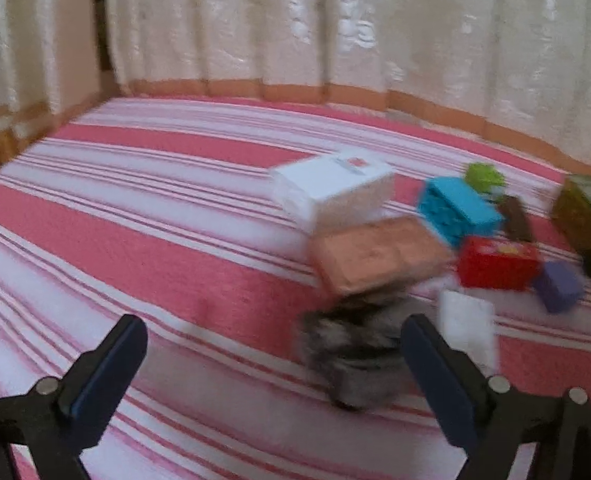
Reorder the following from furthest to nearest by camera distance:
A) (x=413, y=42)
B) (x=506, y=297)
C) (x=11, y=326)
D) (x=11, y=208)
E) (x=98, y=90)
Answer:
(x=98, y=90) → (x=413, y=42) → (x=11, y=208) → (x=506, y=297) → (x=11, y=326)

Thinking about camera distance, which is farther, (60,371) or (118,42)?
(118,42)

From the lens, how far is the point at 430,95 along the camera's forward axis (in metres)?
0.40

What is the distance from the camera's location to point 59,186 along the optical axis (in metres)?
0.26

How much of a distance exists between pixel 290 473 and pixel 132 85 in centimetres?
61.0

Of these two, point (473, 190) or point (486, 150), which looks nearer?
point (473, 190)

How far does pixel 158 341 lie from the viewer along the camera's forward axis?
0.15 meters

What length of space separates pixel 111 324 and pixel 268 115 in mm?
337

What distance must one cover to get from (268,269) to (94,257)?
12.3 centimetres

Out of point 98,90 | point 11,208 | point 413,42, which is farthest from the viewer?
point 98,90

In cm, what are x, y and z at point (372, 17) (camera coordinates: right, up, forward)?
(10.5, 28.4, 33.3)

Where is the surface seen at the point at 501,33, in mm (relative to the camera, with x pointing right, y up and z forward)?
(295, 281, 310)

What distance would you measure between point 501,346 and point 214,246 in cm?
19.7

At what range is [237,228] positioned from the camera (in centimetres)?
22.7

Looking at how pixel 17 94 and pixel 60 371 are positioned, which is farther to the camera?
pixel 17 94

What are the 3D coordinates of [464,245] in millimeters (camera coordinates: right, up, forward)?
(112, -5, 192)

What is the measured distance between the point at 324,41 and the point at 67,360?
1.463ft

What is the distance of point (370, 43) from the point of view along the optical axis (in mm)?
360

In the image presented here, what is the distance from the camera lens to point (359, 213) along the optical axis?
20.3 centimetres

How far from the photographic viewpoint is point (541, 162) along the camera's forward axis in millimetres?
389

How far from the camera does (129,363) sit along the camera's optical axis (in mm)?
88

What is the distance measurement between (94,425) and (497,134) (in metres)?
0.54

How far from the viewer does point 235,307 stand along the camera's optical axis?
175mm
